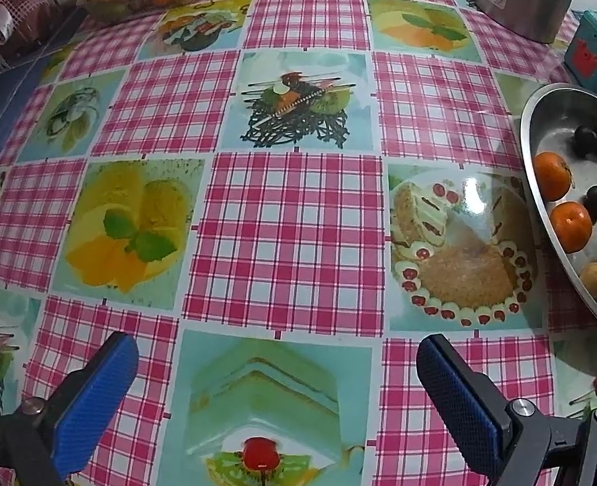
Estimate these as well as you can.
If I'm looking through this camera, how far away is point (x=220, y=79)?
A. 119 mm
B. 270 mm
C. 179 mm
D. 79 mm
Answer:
B
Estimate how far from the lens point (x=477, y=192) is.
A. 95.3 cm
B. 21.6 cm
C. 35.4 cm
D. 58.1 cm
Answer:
B
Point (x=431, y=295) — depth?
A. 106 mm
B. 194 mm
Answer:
B
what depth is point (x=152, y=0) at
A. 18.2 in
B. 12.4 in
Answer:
B
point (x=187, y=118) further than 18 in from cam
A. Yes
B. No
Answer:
B
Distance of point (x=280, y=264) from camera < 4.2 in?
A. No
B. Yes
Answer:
A
